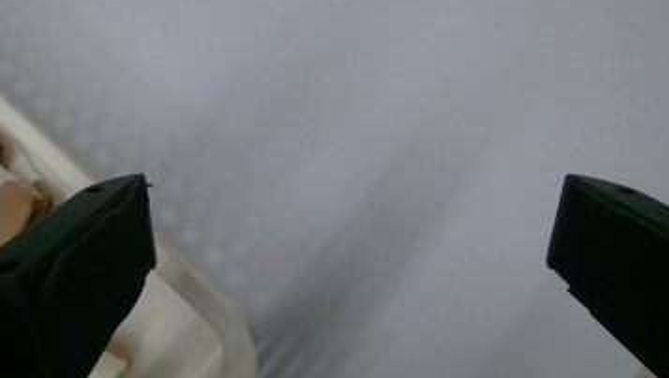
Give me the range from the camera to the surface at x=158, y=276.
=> 6.8in.
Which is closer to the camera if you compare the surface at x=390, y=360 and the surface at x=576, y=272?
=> The surface at x=576, y=272.
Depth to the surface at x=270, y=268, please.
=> 7.1in.
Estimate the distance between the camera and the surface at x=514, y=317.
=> 7.1in.
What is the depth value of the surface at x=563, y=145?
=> 7.7in.
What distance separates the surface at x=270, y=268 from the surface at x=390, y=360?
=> 2.5in.
